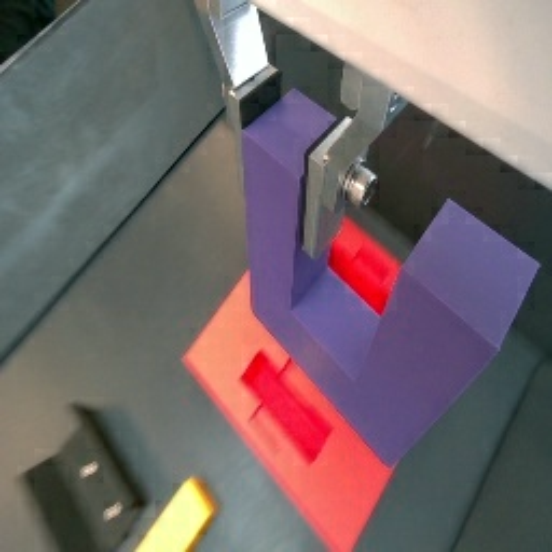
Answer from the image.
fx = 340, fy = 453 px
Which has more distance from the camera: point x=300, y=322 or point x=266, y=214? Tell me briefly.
Point x=300, y=322 lies farther out.
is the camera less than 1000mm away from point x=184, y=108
yes
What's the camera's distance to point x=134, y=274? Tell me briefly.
Roughly 499mm.
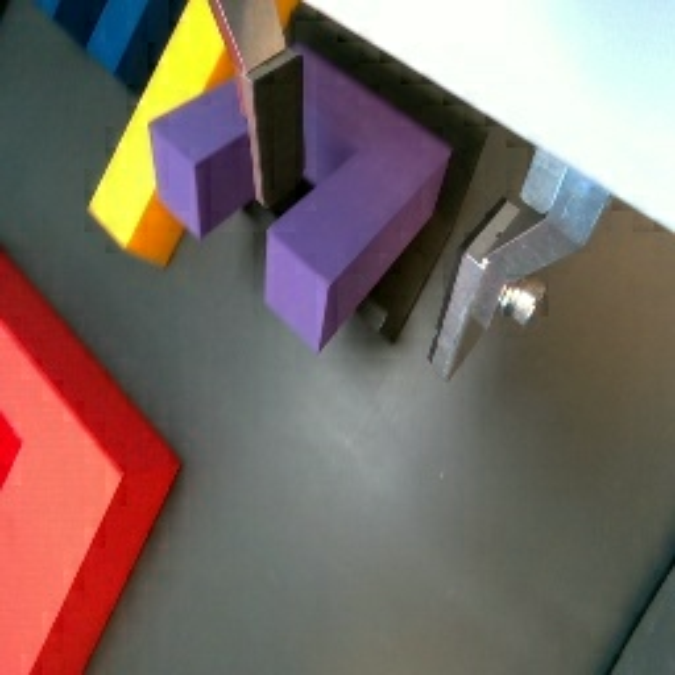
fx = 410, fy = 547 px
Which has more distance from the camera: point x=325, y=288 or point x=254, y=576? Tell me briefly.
Point x=254, y=576 lies farther out.
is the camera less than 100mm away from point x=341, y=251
no
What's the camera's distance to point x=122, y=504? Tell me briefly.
Roughly 221mm.
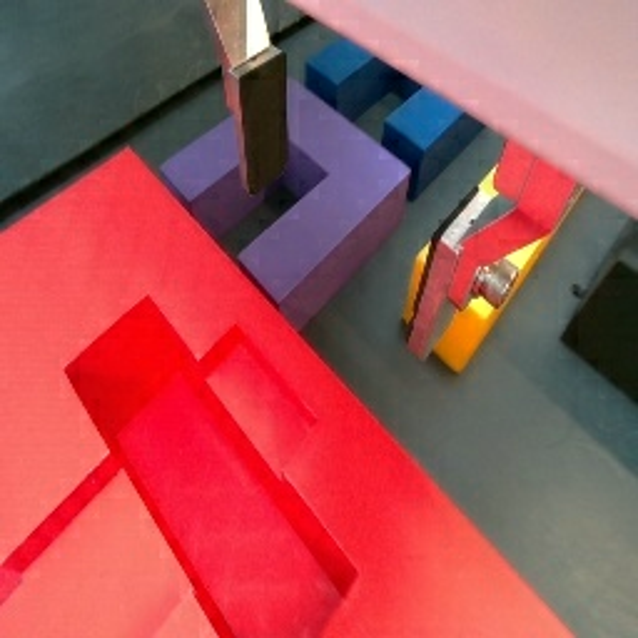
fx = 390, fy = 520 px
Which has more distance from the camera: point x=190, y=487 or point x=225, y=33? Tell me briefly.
Point x=190, y=487 lies farther out.
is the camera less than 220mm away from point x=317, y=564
yes
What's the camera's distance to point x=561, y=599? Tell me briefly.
Roughly 153mm.
